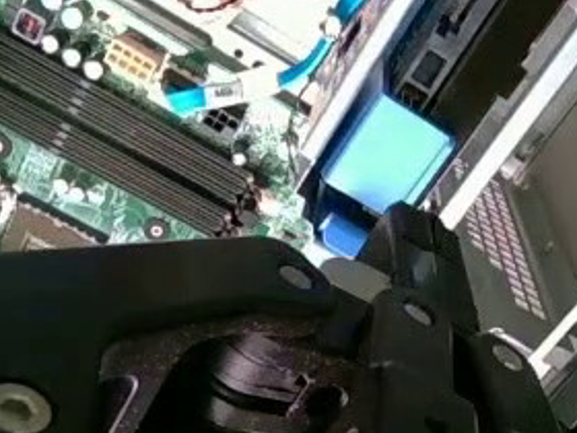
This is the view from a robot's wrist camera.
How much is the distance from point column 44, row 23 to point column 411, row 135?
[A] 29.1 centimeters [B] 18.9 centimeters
[B]
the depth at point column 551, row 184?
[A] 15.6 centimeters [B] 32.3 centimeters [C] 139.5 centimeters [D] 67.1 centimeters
[B]
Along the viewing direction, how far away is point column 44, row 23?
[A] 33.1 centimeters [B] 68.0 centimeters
[A]
